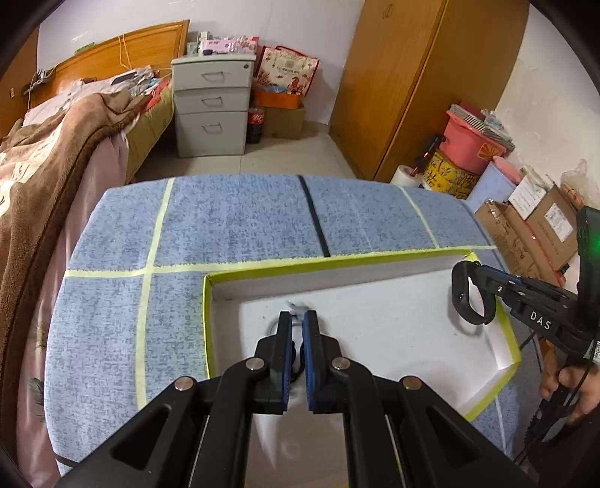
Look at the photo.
Camera distance of the point at (358, 178)?
Answer: 1.217 meters
Report the depth value at the point at (281, 116).
Answer: 1.234 meters
Which is closer to the camera if you compare the blue checked cloth at (233, 225) and the white tray at (375, 338)?
Answer: the white tray
Nearer to camera: the point at (365, 347), or the point at (358, 407)?
Answer: the point at (358, 407)
What's the straight distance from the point at (281, 116) over to the blue checked cloth at (233, 225)?
Answer: 1.333 meters
Tell me by how much the point at (354, 77) is farther from the camera than the point at (110, 359).
Answer: 0.924 meters
Camera-to-point at (294, 286) range?
Answer: 0.171 meters
